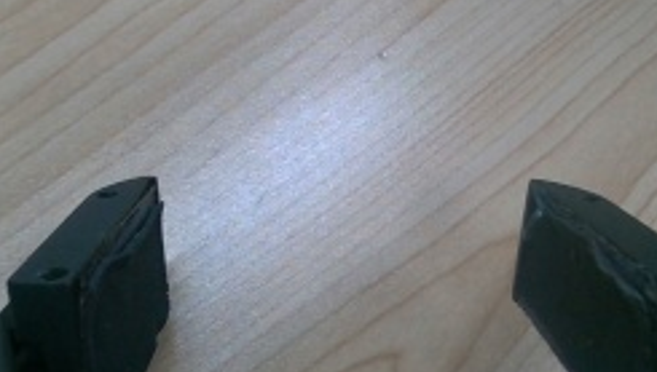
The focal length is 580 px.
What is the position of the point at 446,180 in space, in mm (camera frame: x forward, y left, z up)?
(132, -26, 1)

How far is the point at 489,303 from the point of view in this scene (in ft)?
0.394

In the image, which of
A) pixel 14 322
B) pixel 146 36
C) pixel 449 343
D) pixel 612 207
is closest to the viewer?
pixel 14 322

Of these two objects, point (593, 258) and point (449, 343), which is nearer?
point (593, 258)

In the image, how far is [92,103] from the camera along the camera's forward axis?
0.414 feet

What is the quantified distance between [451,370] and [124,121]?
3.37 inches

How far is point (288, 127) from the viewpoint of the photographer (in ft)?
0.432

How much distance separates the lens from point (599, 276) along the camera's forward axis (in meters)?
0.080

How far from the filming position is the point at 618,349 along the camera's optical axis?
0.251 ft

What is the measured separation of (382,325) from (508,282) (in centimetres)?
3.0

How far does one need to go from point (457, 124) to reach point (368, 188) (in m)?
0.029

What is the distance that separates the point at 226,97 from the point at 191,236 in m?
0.035

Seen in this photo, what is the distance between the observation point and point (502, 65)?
0.495 ft

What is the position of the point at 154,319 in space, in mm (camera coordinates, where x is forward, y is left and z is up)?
(92, 28, -22)

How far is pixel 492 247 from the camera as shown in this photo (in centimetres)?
12.6

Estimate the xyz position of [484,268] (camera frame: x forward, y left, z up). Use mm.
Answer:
(124, -33, -18)

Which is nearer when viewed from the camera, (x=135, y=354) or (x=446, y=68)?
(x=135, y=354)

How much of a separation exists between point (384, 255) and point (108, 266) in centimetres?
6.3

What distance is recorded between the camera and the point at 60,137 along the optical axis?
0.121 m

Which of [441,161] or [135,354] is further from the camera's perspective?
[441,161]

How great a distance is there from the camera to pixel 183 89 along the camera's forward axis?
5.18 inches

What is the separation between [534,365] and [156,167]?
0.287 ft

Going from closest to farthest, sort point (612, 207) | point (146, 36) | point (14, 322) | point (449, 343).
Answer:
point (14, 322), point (612, 207), point (449, 343), point (146, 36)
